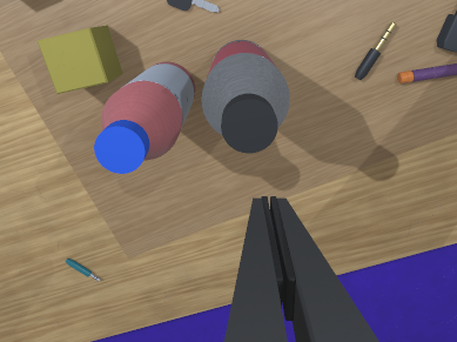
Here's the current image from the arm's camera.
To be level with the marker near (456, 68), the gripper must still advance 271 mm.
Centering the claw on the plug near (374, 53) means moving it 128 mm to the right and 11 mm up.
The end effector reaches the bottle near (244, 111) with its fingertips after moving 3 mm to the left, 2 mm up and 95 mm forward.
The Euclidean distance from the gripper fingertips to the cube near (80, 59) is 274 mm.
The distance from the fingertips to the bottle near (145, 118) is 153 mm.
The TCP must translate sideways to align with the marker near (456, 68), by 210 mm to the right.
